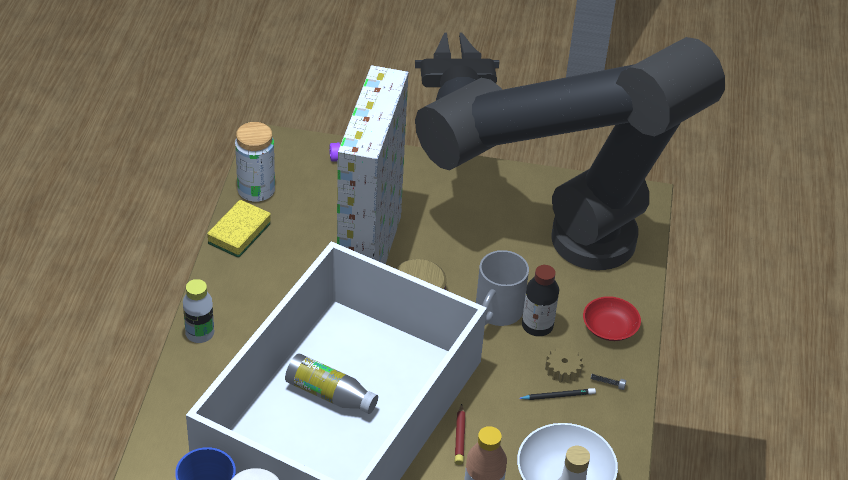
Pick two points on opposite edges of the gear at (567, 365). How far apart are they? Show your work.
Real size ≈ 5.4 cm
Edges: (546, 365), (582, 365)
Apparent size = 582 − 546 = 36 px
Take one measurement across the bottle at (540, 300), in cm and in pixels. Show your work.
Real size ≈ 4.7 cm
Edges: (525, 298), (556, 302)
Apparent size = √((556 − 525)² + (302 − 298)²) = 31 px
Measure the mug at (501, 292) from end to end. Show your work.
Real size ≈ 11.4 cm
Edges: (498, 325), (506, 251)
Apparent size = √((506 − 498)² + (325 − 251)²) = 74 px
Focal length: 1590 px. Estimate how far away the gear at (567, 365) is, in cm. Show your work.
Depth = focal length × real size ÷ apparent size = 1590 × 5.4 ÷ 36 = 238.5 cm
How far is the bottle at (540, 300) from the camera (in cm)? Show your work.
Depth = focal length × real size ÷ apparent size = 1590 × 4.7 ÷ 31 = 241.1 cm
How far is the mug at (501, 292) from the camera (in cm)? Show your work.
Depth = focal length × real size ÷ apparent size = 1590 × 11.4 ÷ 74 = 244.9 cm
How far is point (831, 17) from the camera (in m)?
4.581
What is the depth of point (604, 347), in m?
2.404
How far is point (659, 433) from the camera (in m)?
3.486
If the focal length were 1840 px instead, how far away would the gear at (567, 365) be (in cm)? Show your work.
Depth = focal length × real size ÷ apparent size = 1840 × 5.4 ÷ 36 = 276.0 cm
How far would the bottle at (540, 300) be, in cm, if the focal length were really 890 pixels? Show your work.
Depth = focal length × real size ÷ apparent size = 890 × 4.7 ÷ 31 = 134.9 cm
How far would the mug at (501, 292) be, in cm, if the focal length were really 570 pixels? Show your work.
Depth = focal length × real size ÷ apparent size = 570 × 11.4 ÷ 74 = 87.8 cm
